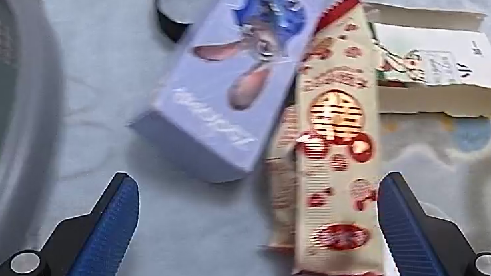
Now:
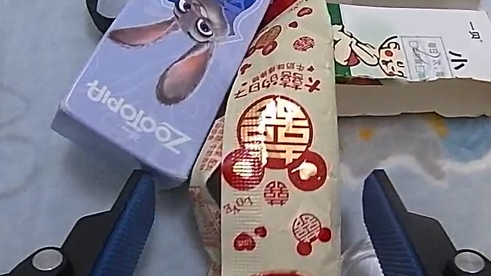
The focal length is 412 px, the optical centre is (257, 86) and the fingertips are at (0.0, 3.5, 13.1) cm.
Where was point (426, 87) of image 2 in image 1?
[440, 91]
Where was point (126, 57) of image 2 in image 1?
[205, 69]
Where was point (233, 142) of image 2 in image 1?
[305, 123]
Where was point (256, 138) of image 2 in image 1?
[322, 121]
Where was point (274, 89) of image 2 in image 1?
[333, 85]
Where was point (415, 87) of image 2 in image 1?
[432, 90]
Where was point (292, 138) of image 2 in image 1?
[349, 122]
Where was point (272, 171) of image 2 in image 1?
[335, 146]
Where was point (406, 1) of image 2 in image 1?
[423, 22]
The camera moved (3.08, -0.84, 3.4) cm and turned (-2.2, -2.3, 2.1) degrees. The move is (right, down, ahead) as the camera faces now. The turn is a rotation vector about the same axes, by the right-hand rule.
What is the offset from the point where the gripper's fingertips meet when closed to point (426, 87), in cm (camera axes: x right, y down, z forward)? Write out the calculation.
Same point in image 1: (440, 91)
Lens distortion: too large to triangulate
Estimated depth ≈ 14.1 cm
Right of the camera ≈ 6.1 cm
Down from the camera ≈ 0.1 cm
From the fingertips = (right, down, depth) − fingertips = (6.1, 0.1, 14.1) − (0.0, 3.5, 13.1) = (6.1, -3.4, 1.0) cm
Would the fingertips close on that exact spot? no
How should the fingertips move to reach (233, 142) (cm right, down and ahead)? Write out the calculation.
Same point in image 1: (305, 123)
Lens distortion: small
With the camera's turn undone = (305, 123) rotated by (2.2, 2.3, -2.1) degrees = (323, 105)
Shift in x = 323 − 233 = 90 px
Pixels from centre = 323 − 257 = 66 px
Depth = (focal length × move right − pixels from centre × move ahead) ÷ shift = (412 × 3.08 − 66 × 3.4) ÷ 90 = (1268.96 − 224.4) ÷ 90 = 1044.56 ÷ 90 = 11.6 cm
Right of the camera = (x − centre x) × depth ÷ focal length = (233 − 257) × 11.6 ÷ 412 = -0.7 cm
Down from the camera = (y − centre y) × depth ÷ focal length = (142 − 86) × 11.6 ÷ 412 = 1.6 cm
From the fingertips = (right, down, depth) − fingertips = (-0.7, 1.6, 11.6) − (0.0, 3.5, 13.1) = (-0.7, -1.9, -1.5) cm
Would the fingertips close on that exact spot? no
